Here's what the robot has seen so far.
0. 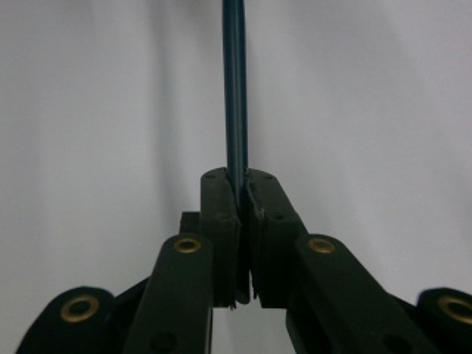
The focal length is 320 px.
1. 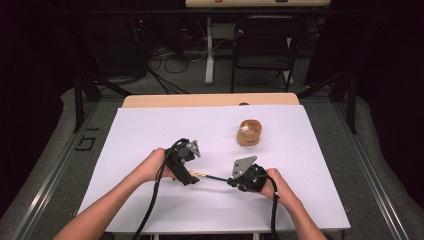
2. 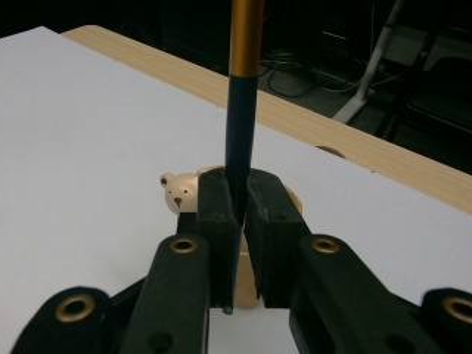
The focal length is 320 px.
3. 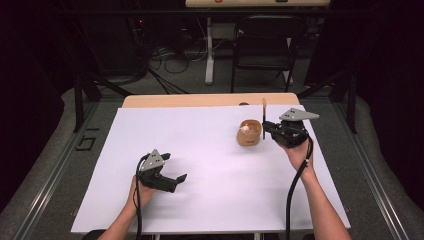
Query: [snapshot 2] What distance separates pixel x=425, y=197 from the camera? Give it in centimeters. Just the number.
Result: 32.6
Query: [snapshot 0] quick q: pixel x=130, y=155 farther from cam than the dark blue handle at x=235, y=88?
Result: yes
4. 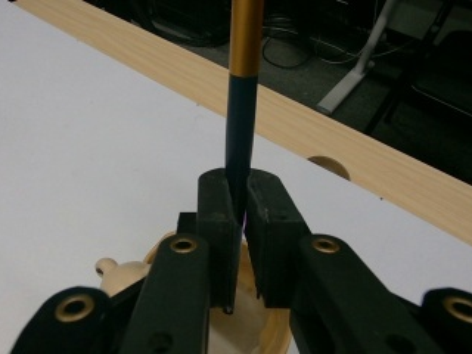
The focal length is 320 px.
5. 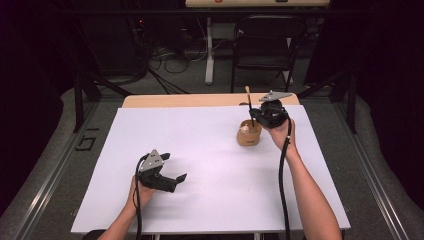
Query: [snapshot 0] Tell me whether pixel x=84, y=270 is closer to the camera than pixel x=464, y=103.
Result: yes
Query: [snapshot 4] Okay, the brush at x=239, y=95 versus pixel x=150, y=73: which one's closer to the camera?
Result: brush at x=239, y=95
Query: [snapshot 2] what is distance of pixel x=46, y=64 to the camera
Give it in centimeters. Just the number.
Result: 46.3
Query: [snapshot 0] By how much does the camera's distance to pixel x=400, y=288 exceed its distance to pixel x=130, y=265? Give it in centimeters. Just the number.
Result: 2.0
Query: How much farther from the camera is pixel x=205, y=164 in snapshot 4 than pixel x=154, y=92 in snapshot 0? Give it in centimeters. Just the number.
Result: 14.4
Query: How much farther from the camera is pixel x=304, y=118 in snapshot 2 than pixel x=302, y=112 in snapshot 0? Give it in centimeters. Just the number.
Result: 28.9
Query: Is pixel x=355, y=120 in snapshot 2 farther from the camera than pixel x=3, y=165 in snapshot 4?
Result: yes
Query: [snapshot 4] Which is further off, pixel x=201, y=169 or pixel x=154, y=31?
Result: pixel x=154, y=31
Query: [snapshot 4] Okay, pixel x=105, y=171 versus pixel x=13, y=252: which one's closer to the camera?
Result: pixel x=13, y=252
